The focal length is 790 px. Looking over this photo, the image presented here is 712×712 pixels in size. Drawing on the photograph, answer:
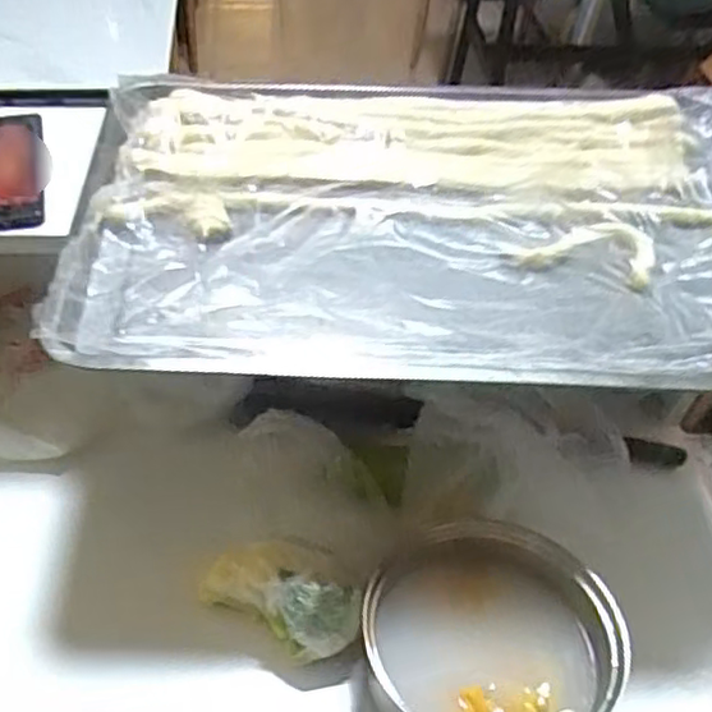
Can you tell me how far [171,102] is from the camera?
723 mm

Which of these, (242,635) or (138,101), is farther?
(138,101)

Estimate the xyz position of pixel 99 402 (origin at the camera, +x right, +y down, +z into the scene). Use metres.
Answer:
(-0.273, 0.052, 0.806)

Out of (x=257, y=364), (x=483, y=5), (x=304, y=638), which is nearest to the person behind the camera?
(x=257, y=364)

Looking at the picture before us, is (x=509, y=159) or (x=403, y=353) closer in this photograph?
(x=403, y=353)

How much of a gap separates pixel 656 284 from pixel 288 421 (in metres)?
0.33

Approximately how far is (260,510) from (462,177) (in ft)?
1.12

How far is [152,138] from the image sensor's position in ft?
2.31

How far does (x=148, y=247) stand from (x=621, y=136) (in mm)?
422

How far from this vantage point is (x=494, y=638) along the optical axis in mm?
618

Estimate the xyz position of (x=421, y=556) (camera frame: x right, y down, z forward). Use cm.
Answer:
(5.3, 17.3, 65.7)

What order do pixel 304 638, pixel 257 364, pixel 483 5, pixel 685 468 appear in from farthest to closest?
pixel 483 5 > pixel 685 468 > pixel 304 638 > pixel 257 364

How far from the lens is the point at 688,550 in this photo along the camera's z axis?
0.76 meters

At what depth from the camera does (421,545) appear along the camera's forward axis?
0.66 m

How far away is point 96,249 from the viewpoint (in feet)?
1.99

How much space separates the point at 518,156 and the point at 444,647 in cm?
42.3

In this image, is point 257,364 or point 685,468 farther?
point 685,468

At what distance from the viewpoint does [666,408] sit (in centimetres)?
87.1

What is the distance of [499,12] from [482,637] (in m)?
1.84

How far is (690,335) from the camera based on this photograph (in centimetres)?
61.9

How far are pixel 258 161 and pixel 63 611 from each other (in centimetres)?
43.9

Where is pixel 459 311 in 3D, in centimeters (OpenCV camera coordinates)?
(7.4, -2.8, 61.5)

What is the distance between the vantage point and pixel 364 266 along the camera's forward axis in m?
0.64
